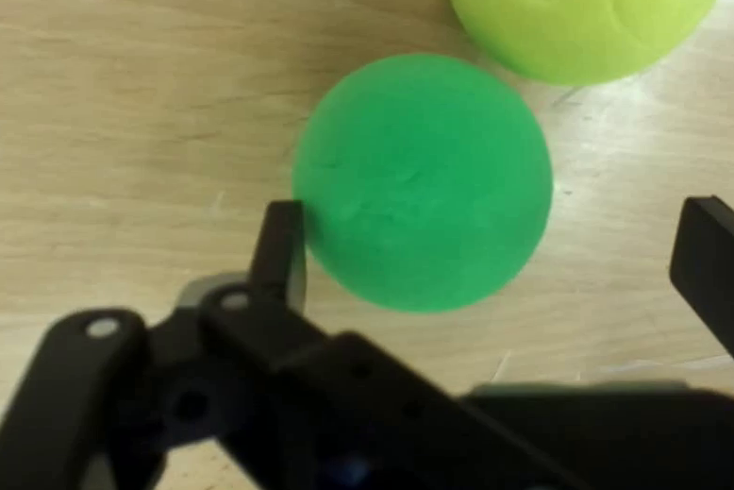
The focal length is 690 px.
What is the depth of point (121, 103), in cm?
17.0
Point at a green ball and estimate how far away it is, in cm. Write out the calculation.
Pixel: (424, 183)
Edge pixels: (422, 54), (422, 312)
Size in the image = 312 - 54 = 258 px
Real size ≈ 5.6 cm
Distance from the camera = focal length × real size / size in the image = 690 × 5.6 / 258 = 15.0 cm
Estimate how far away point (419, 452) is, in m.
0.07
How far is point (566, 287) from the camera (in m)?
0.22
